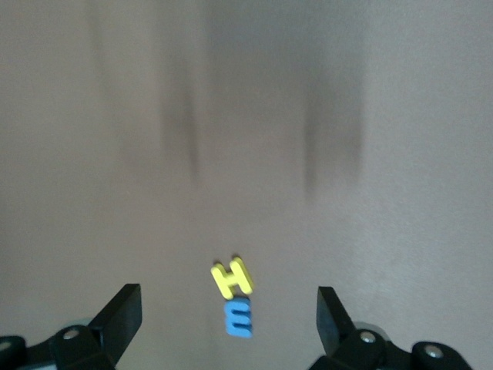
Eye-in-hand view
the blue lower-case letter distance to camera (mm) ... 274
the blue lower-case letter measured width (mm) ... 23
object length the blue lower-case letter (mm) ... 38
